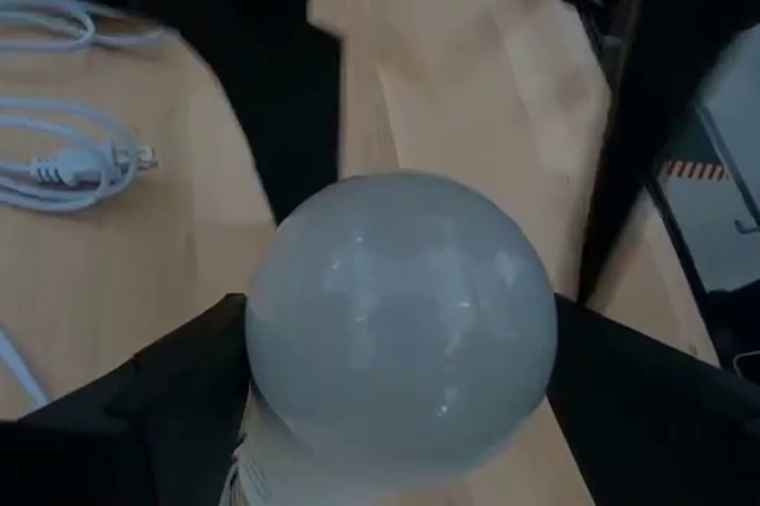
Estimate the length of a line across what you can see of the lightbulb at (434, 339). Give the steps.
True size: about 5.3 cm
Opposite edges: (248, 339), (555, 339)
Apparent size = 555 - 248 = 307 px
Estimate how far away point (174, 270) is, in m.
0.24
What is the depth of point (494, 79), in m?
0.41
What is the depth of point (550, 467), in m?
0.28
